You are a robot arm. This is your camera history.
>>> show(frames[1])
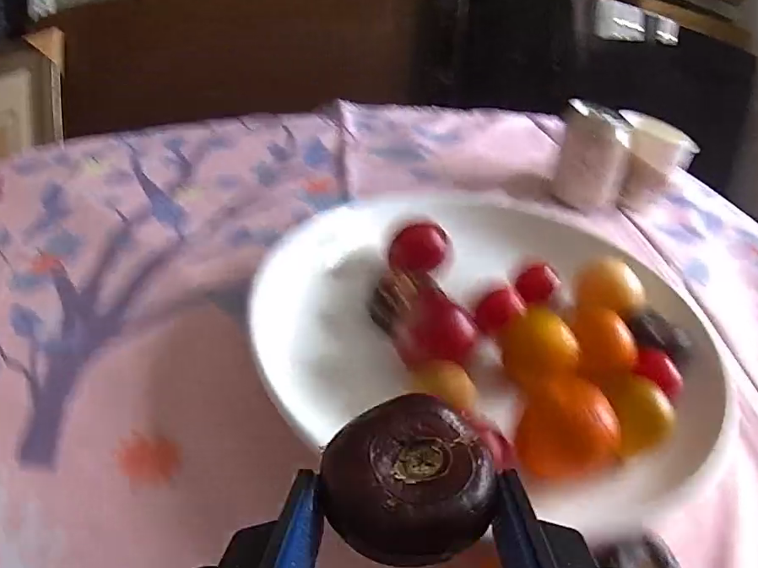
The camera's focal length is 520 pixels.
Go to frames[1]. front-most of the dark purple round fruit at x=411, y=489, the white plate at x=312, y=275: the dark purple round fruit
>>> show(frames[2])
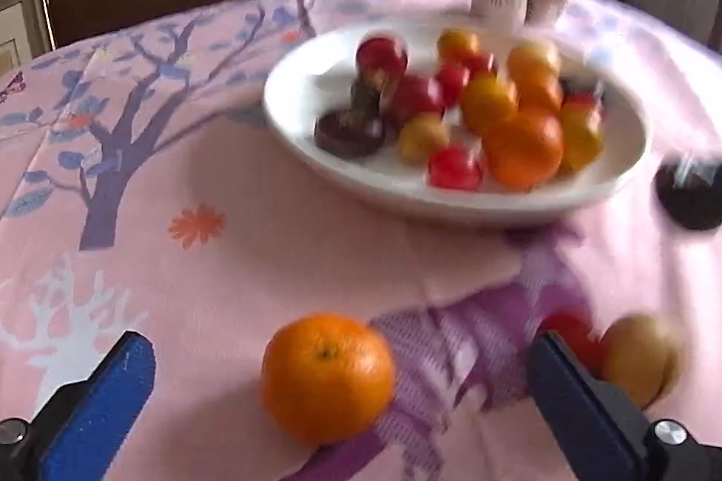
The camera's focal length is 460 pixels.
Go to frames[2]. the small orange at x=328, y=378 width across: 45 millimeters
